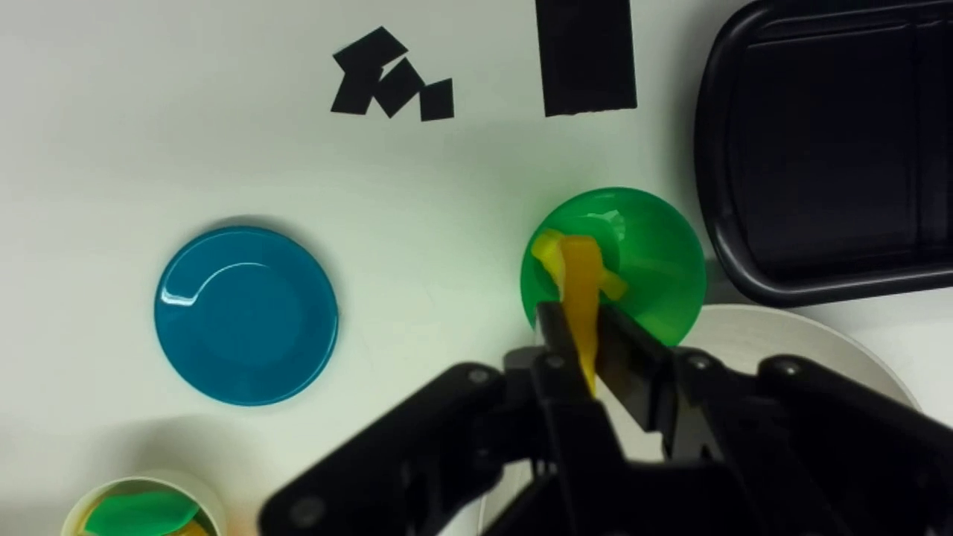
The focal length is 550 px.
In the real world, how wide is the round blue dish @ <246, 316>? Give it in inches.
3.9
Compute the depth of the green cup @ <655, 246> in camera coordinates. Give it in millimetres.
252
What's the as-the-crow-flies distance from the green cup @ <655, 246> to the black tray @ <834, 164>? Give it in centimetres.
12.8
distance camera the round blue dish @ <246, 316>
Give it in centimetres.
29.8
